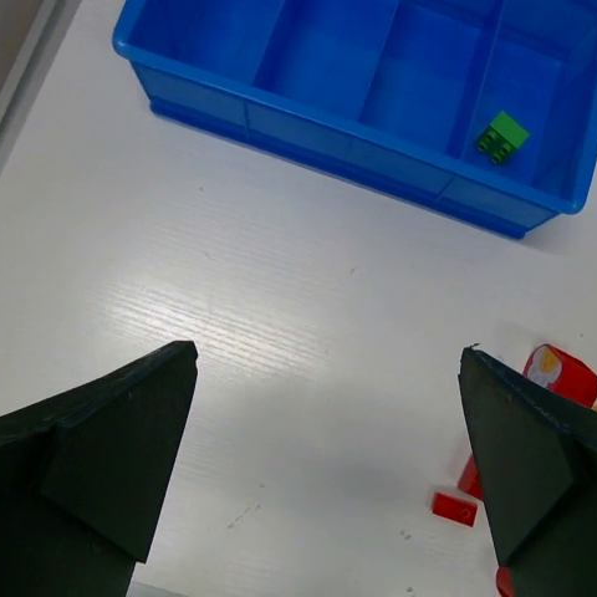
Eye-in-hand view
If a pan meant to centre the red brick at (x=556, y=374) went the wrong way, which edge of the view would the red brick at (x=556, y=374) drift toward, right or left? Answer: right
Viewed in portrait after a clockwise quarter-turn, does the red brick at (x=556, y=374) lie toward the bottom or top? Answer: bottom
